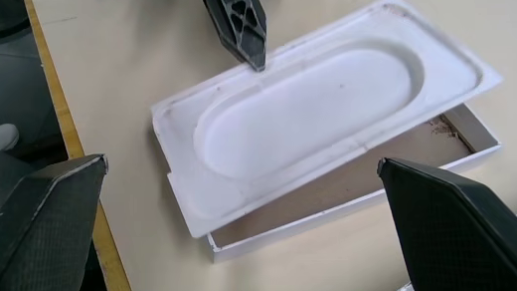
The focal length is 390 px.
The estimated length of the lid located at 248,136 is 0.19m.
